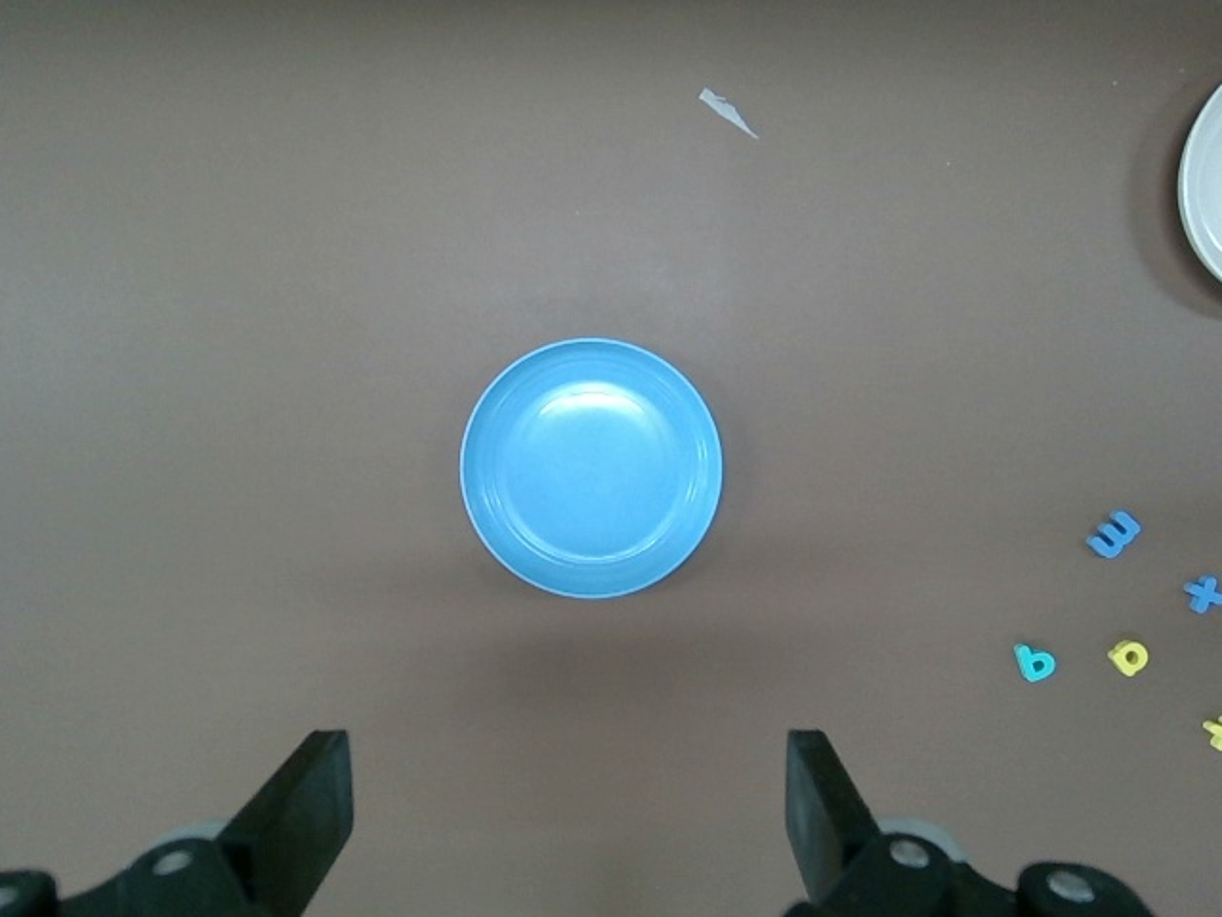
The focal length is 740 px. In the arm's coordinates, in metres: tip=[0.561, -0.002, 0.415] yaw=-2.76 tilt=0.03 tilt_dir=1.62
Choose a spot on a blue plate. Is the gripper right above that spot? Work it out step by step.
Blue plate: pixel (594, 469)
Going straight down, the gripper lands at: (610, 482)
Offset right in the image ≈ -0.012 m
Offset up in the image ≈ 0.011 m
Image right, in the arm's axes = (cos(yaw), sin(yaw)) = (cos(-2.76), sin(-2.76)) = (-0.928, -0.372)
Image up, in the arm's axes = (-sin(yaw), cos(yaw)) = (0.372, -0.928)
Move = offset right * image right + offset up * image up = -0.012 * (-0.928, -0.372) + 0.011 * (0.372, -0.928) = (0.015, -0.006) m
Target = tip + move = (0.561, -0.002) + (0.015, -0.006) = (0.576, -0.008) m
Distance to move = sqrt(0.015^2 + (-0.006)^2) = 0.016 m
Lined up (within 0.02 m)? 0.016 < 0.02, so yes
